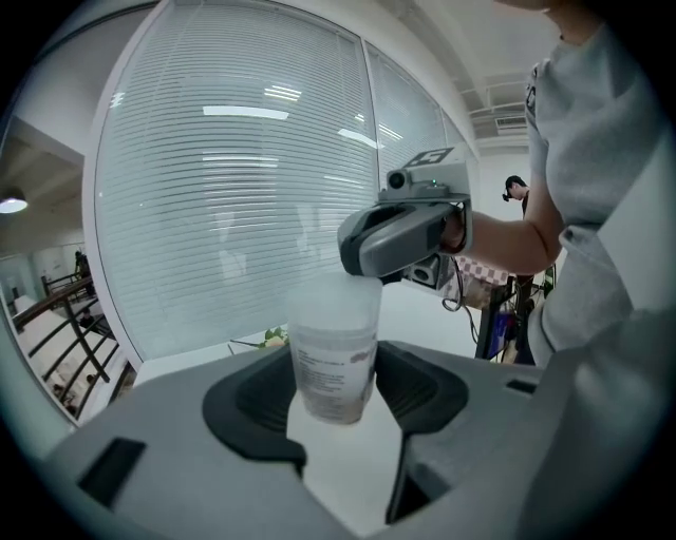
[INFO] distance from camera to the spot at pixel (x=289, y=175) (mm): 505
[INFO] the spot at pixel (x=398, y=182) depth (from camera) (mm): 146
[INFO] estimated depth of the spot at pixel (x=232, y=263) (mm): 453
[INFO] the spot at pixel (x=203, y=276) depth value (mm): 402
